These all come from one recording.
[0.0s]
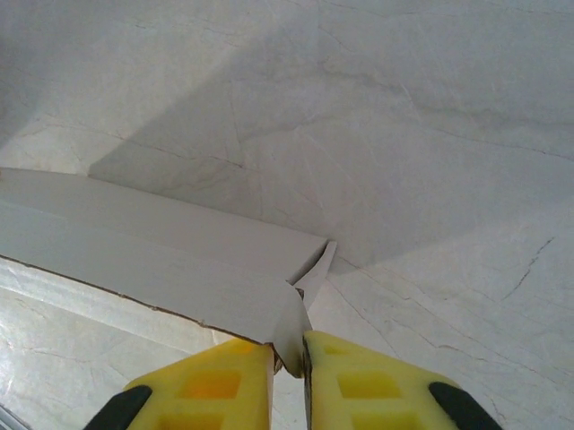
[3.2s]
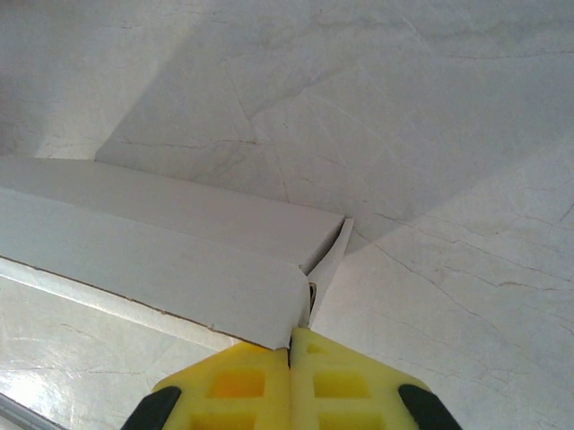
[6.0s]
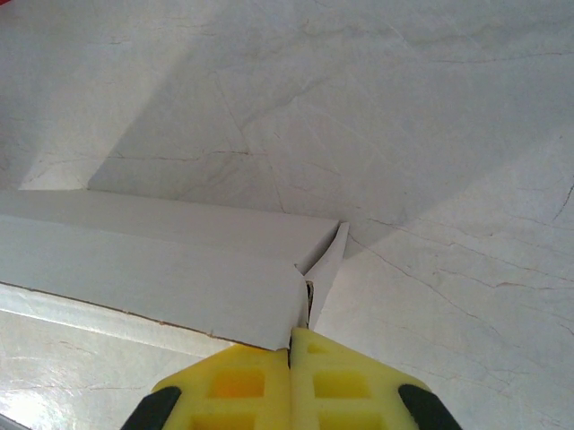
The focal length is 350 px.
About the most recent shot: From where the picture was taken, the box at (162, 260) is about 10.4 cm away.
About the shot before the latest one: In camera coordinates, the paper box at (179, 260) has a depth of 10.4 cm.
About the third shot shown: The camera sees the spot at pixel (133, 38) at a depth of 24.4 cm.
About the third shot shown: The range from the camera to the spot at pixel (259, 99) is 22.6 cm.
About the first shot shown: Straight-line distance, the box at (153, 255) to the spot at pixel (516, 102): 21.2 cm.
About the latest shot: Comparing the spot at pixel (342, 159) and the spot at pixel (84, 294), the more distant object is the spot at pixel (342, 159).
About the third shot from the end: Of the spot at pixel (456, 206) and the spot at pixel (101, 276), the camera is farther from the spot at pixel (456, 206).
